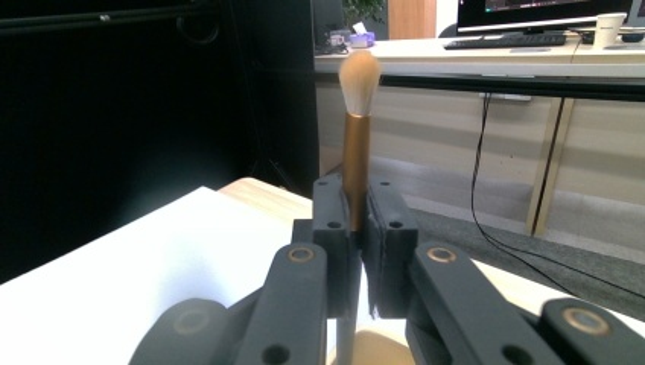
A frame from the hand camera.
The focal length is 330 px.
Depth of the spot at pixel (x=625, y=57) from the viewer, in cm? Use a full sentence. The range from the camera to the spot at pixel (x=625, y=57) is 93.7 centimetres.
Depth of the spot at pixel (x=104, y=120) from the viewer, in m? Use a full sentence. The camera is separated from the spot at pixel (x=104, y=120) by 0.988 metres.
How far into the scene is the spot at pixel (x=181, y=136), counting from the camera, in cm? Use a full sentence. The distance between the lens and the spot at pixel (x=181, y=136) is 119.8 centimetres.
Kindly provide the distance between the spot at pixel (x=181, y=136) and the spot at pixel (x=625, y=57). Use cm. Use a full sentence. The distance separating the spot at pixel (x=181, y=136) and the spot at pixel (x=625, y=57) is roughly 141.3 centimetres.
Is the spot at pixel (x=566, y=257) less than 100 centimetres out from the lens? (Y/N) N
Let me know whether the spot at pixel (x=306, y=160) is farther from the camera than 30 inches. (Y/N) Y
